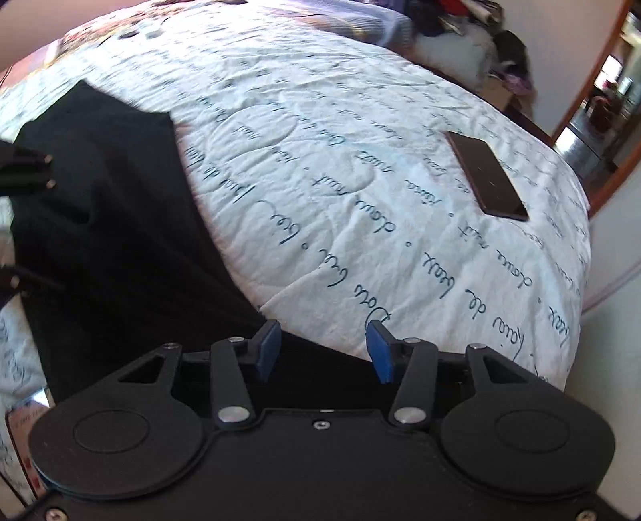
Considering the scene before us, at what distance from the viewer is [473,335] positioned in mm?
204

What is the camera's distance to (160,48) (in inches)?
18.10

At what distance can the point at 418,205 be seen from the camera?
0.275 m

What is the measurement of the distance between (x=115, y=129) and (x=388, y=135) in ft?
1.133

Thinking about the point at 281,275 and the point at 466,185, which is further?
the point at 466,185

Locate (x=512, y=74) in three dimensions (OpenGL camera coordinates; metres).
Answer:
(1.326, 1.291, -1.467)

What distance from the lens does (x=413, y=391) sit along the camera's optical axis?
0.064m

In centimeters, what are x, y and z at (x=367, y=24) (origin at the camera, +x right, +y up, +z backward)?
(16.8, 87.9, -85.6)

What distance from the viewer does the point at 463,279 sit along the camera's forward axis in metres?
0.233

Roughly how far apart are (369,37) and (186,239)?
1.067m

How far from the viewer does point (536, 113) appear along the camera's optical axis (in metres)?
1.679

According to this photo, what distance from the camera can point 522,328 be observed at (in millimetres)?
212

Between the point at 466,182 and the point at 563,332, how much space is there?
0.199 metres

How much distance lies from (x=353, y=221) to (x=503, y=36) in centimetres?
236.2

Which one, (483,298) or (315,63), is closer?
(483,298)

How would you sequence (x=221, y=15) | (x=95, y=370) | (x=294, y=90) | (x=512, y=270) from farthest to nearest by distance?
(x=221, y=15) → (x=294, y=90) → (x=512, y=270) → (x=95, y=370)

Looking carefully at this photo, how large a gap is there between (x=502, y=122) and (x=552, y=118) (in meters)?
2.026

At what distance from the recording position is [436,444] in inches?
1.89

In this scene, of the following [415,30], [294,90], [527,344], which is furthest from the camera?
[415,30]

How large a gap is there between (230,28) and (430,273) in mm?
747

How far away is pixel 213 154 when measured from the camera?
0.933 feet

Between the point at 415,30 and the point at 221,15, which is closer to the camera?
the point at 221,15

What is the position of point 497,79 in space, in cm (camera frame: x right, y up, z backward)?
(121.0, 124.1, -152.2)
